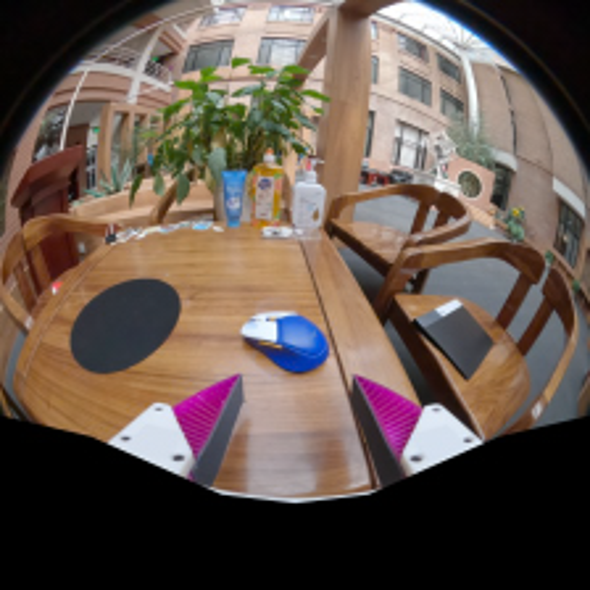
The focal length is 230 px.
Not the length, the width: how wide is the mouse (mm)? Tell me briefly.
That'd be about 64mm.
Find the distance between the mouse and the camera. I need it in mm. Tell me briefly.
Depth: 242mm.
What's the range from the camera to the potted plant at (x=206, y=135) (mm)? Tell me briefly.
763mm, roughly.
